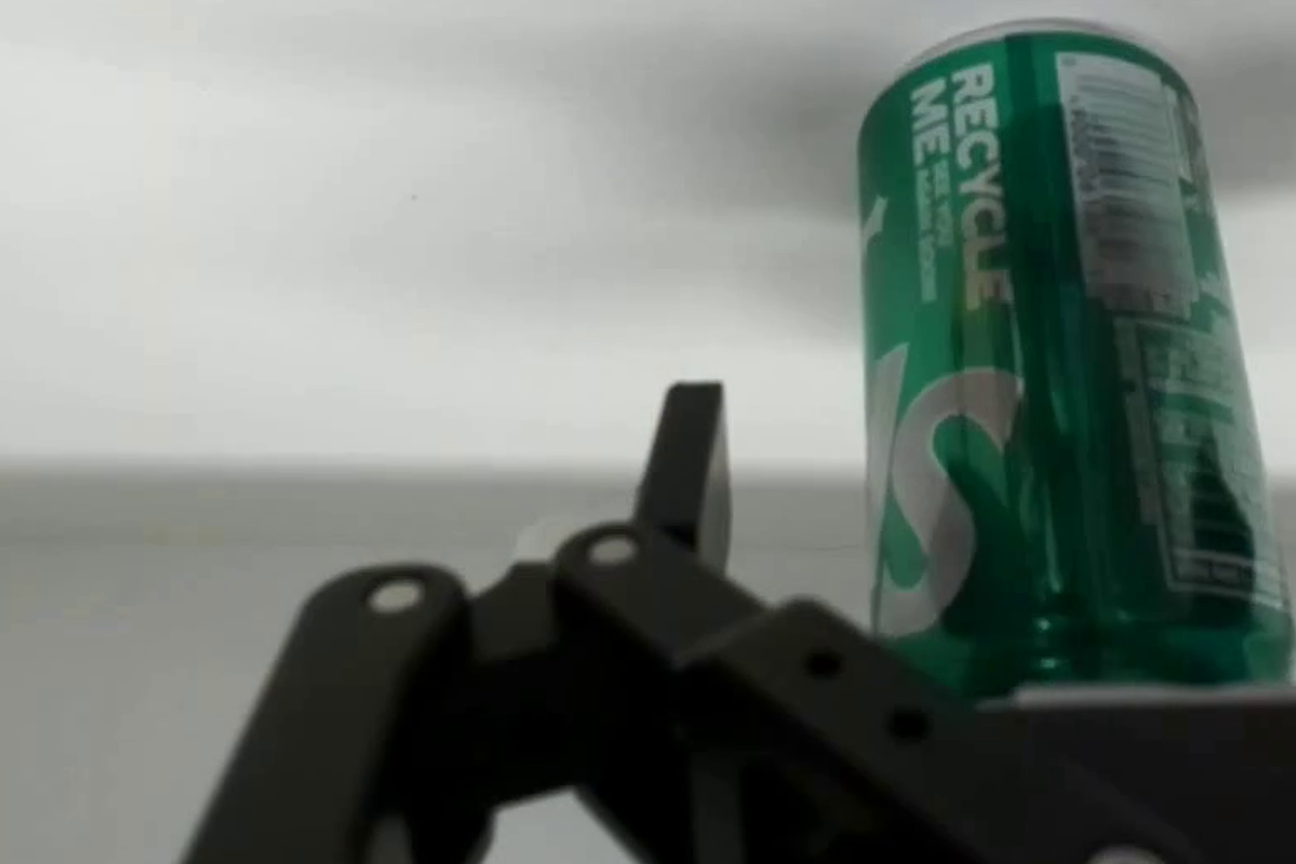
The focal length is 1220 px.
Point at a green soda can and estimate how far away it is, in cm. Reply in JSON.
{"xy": [1077, 563], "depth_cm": 15.6}
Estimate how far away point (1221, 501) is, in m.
0.163
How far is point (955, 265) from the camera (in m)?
0.183
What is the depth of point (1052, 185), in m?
0.182
